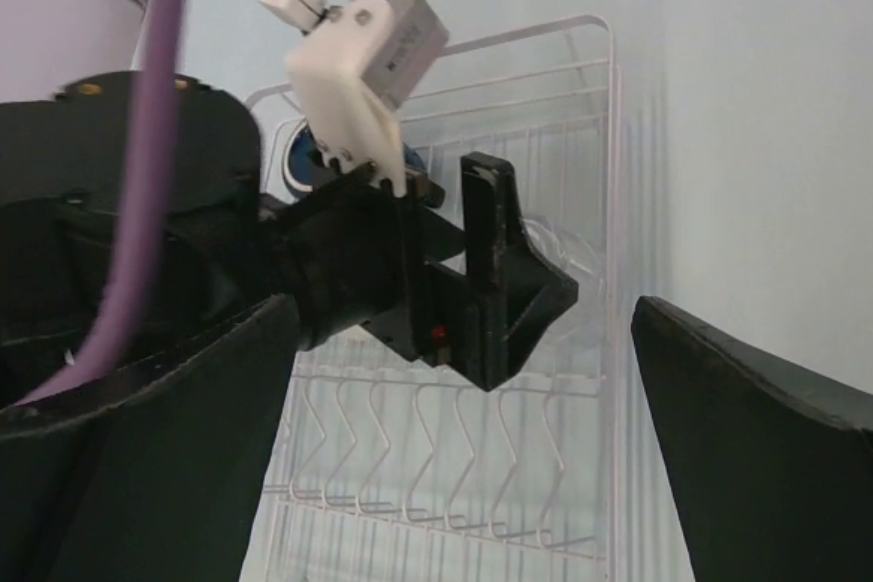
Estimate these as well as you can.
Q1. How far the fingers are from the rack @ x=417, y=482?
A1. The gap is 33.3 cm.

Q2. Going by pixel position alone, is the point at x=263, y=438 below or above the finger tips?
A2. In the photo, the point at x=263, y=438 is below the finger tips.

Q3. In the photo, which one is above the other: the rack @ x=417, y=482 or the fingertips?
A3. The fingertips appear above the rack @ x=417, y=482 in the photo.

